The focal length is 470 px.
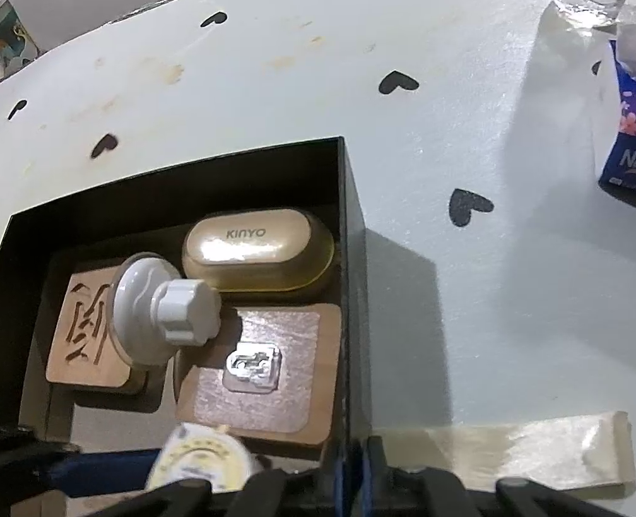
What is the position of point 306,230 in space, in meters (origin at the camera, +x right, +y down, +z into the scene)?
(-0.005, -0.012, 0.205)

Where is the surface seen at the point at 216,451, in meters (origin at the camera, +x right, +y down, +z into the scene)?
(-0.040, 0.073, 0.167)

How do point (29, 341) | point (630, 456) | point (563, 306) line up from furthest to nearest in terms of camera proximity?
point (29, 341)
point (563, 306)
point (630, 456)

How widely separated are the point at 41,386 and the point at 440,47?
34.7cm

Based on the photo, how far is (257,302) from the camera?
0.22m

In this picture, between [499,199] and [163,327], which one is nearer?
[163,327]

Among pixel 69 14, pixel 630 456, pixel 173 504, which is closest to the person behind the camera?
pixel 173 504

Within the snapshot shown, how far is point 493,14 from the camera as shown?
0.33m

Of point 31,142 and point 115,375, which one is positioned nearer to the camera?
point 115,375

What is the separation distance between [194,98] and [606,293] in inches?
12.26

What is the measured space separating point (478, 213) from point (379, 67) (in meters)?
0.14

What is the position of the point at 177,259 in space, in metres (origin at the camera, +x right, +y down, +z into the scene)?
(-0.076, -0.001, 0.246)

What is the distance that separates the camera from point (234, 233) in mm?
213

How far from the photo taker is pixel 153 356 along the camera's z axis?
0.660ft

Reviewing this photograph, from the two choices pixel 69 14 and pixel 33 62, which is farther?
pixel 69 14

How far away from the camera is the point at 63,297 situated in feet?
0.82

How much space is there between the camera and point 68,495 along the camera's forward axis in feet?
0.48

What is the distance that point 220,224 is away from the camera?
21.7 cm

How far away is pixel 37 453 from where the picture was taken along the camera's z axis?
14.7cm

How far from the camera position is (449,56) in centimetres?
30.8

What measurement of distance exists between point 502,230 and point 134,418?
0.21 metres

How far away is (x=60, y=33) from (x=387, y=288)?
124.6cm

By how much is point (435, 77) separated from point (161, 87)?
22.2 centimetres
